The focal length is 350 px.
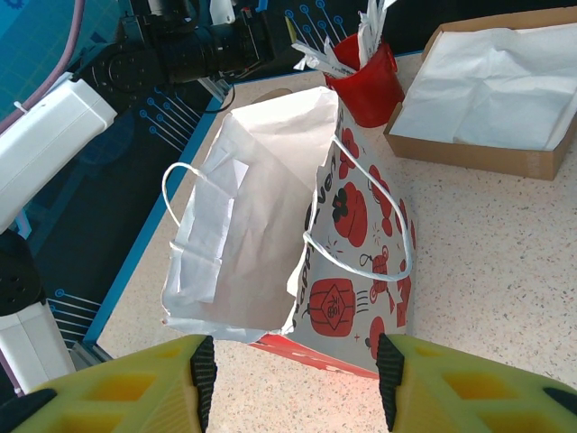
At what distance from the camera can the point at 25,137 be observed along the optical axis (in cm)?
34.2

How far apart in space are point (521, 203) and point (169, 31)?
44.9 centimetres

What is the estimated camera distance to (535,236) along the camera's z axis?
38.8cm

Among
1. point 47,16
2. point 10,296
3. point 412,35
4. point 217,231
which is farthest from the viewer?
point 47,16

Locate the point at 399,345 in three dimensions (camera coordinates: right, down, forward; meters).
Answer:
(0.025, 0.029, 0.081)

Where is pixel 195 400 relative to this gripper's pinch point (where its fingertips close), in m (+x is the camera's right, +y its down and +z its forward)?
(-0.023, 0.006, -0.014)

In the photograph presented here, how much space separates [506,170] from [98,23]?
2.709ft

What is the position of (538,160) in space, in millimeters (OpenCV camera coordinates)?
(272, -66, 382)

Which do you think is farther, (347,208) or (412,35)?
(412,35)

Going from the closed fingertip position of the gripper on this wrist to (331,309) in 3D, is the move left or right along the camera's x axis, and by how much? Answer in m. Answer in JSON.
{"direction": "right", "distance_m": 0.029}

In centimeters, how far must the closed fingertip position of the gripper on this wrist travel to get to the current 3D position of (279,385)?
42.8

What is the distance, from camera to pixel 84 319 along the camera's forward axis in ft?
2.637

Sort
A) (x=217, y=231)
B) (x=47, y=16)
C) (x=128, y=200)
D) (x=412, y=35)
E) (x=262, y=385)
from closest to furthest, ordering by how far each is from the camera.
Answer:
1. (x=217, y=231)
2. (x=262, y=385)
3. (x=412, y=35)
4. (x=47, y=16)
5. (x=128, y=200)

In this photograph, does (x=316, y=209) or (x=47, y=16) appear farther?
(x=47, y=16)

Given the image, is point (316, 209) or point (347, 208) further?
point (347, 208)

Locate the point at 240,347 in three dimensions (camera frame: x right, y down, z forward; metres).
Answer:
(-0.076, 0.195, 0.539)

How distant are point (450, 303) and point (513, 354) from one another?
0.078m

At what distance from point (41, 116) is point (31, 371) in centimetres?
29.7

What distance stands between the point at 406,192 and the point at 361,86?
170 mm

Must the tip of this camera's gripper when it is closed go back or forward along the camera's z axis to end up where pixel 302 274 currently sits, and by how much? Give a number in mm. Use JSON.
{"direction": "forward", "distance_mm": 131}

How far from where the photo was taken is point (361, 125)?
0.605 metres

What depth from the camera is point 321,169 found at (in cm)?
24.7

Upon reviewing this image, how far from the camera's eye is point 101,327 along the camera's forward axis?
2.574ft

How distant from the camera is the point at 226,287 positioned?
1.081ft

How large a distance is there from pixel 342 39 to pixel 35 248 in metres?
0.744

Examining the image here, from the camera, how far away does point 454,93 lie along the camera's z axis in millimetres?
478

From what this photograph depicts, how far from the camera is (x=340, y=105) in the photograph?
0.282m
